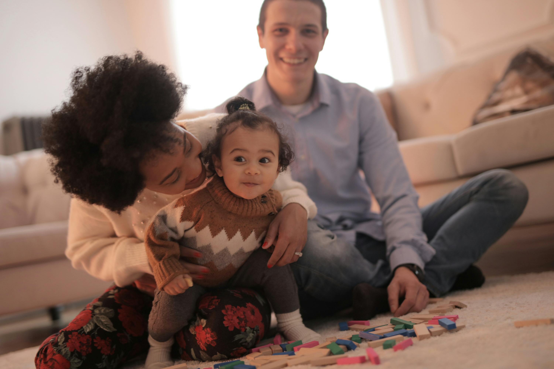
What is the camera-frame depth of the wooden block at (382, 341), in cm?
79.8
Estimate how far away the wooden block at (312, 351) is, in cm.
80.3
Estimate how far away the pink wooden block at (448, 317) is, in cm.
90.2
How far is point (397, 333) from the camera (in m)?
0.84
